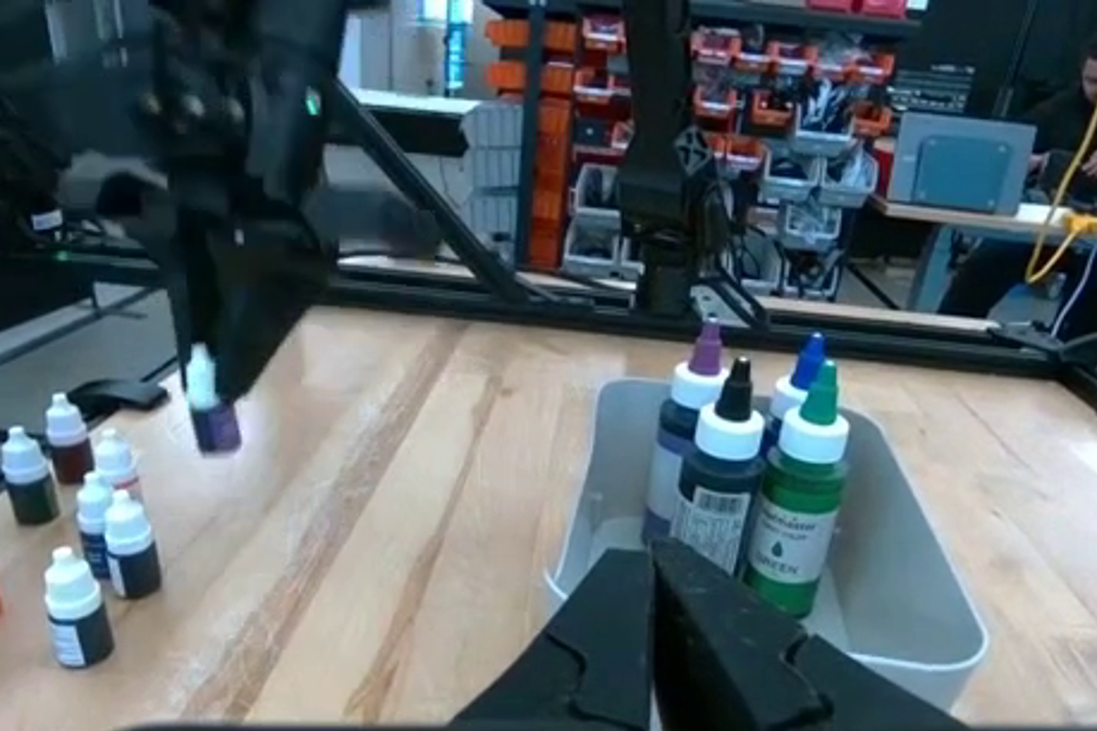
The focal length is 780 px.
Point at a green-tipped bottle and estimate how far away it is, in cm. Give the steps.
Location: (804, 462)
Endpoints: (765, 478), (840, 494)
Size in pixels = √((840 - 765)² + (494 - 478)²) = 77 px
Physical size ≈ 3.2 cm
Depth = focal length × physical size / size in pixels = 780 × 3.2 / 77 = 32.4 cm
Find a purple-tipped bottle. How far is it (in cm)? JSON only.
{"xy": [699, 378], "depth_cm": 35.4}
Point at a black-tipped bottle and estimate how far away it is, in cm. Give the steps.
Location: (725, 467)
Endpoints: (686, 454), (763, 472)
Size in pixels = √((763 - 686)² + (472 - 454)²) = 79 px
Physical size ≈ 3.4 cm
Depth = focal length × physical size / size in pixels = 780 × 3.4 / 79 = 33.6 cm
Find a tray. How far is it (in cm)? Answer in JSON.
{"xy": [895, 612], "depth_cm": 30.4}
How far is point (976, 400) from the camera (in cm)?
63.9
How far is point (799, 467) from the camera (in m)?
0.326
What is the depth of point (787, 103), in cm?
210.4
